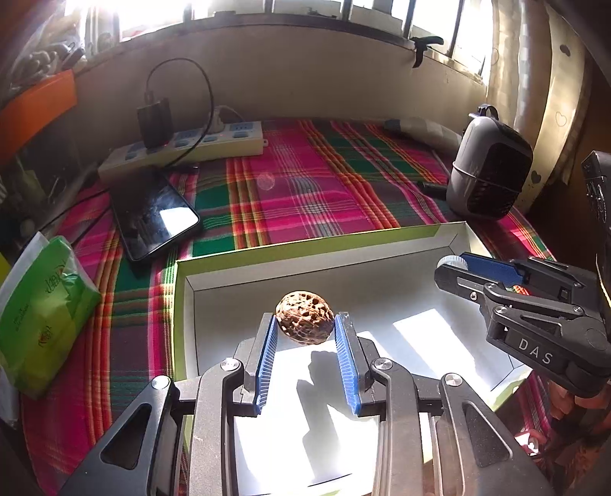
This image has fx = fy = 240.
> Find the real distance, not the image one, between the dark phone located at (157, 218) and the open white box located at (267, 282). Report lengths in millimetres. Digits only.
129
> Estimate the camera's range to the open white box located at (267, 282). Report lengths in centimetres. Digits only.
16.6
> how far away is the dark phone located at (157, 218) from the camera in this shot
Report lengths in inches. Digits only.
7.4
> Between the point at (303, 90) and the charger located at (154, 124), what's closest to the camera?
charger located at (154, 124)
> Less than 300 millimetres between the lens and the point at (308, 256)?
Yes.
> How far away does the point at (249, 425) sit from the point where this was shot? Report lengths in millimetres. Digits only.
106
